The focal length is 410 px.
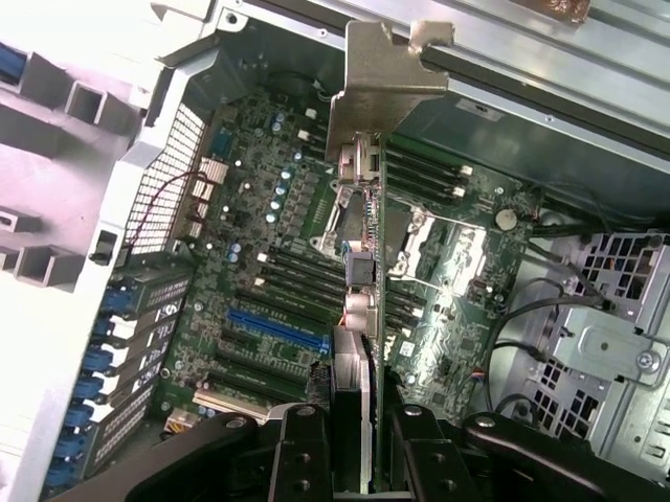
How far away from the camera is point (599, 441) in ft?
1.03

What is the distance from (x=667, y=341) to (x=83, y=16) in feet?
1.90

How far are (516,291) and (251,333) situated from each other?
0.25 meters

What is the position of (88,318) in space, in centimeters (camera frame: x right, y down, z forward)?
(-13.9, 3.5, 23.1)

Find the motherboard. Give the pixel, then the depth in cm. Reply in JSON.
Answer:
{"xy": [263, 230], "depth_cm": 37.9}

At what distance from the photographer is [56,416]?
23.4cm

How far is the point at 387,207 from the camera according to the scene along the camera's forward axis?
0.38 metres

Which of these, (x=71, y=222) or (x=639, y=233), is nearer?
(x=639, y=233)

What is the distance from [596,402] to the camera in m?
0.32

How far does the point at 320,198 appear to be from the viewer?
0.38 m

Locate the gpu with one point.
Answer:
(354,263)

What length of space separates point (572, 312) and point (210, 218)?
12.09 inches

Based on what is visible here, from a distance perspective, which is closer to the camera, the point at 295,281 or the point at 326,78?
the point at 326,78

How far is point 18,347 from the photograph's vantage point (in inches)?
15.66

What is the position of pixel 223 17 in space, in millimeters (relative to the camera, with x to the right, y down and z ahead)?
(-62, -133, 228)

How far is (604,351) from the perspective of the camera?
0.31 meters

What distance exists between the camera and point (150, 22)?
1.271ft

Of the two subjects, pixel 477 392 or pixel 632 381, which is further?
pixel 477 392

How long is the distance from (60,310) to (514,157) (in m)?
0.43
